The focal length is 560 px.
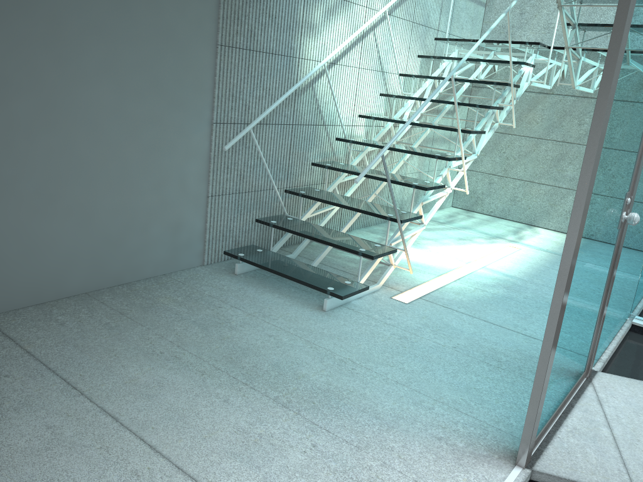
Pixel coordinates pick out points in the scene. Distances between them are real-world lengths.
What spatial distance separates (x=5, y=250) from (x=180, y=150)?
37.4 inches

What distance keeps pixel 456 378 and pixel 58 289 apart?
1783mm

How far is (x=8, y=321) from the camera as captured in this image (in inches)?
89.5

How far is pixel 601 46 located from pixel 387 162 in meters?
2.10

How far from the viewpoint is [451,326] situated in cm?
272

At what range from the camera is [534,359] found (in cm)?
246

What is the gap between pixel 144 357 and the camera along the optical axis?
6.92ft

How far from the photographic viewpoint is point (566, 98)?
4.92m

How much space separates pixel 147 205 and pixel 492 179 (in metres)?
3.67

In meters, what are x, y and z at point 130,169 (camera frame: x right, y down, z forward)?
(-0.91, -0.25, 2.67)

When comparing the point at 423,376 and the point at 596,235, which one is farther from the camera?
the point at 423,376

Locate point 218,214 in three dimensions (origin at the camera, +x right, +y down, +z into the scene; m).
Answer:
(-0.59, -0.04, 3.17)

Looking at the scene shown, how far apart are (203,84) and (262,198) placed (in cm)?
82

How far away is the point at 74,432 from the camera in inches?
64.8

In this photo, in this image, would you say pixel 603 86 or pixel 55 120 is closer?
pixel 603 86

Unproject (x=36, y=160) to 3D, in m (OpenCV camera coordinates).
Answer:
(-1.18, -0.25, 2.30)

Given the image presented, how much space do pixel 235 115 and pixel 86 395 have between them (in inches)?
68.7

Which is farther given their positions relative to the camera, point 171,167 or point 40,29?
point 171,167

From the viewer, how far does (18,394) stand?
180 cm

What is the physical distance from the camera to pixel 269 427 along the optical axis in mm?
1769

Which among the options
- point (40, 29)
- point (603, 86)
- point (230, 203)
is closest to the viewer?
point (603, 86)

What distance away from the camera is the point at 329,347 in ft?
7.74

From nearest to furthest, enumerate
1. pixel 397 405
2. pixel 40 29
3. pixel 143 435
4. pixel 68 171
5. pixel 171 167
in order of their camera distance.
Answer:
pixel 143 435
pixel 397 405
pixel 40 29
pixel 68 171
pixel 171 167
